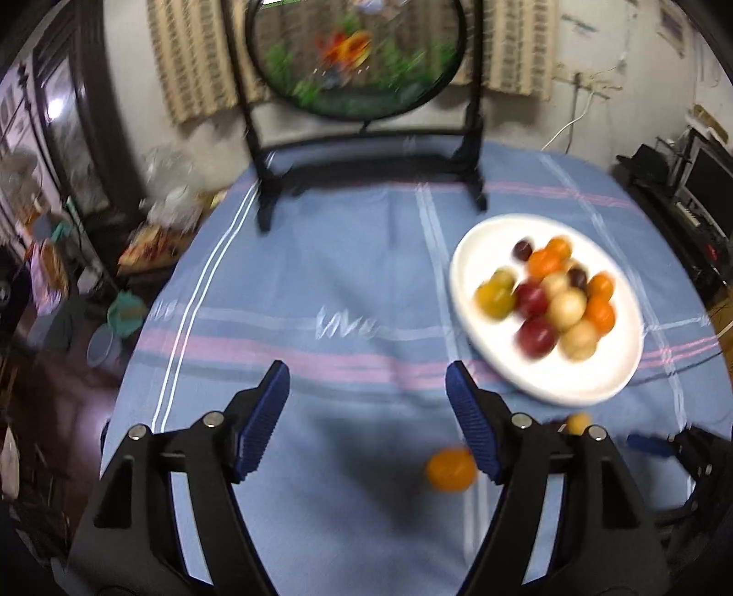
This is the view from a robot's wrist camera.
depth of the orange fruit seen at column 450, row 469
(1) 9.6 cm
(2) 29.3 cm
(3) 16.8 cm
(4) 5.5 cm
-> 3
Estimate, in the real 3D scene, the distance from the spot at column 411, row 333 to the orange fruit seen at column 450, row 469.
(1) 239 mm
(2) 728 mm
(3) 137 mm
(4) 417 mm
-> 3
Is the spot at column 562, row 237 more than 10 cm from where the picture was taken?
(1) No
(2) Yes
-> 2
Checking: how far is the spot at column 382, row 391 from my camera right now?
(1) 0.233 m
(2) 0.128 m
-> 1
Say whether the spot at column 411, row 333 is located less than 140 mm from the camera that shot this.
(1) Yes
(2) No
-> 2
